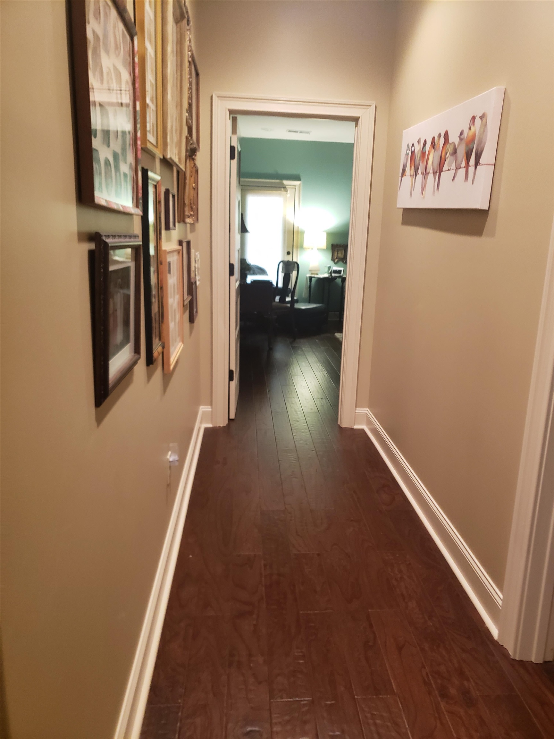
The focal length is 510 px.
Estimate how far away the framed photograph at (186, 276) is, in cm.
236.7
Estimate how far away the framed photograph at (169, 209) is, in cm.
190.1
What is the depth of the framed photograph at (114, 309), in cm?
108.3
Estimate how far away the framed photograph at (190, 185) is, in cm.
250.0
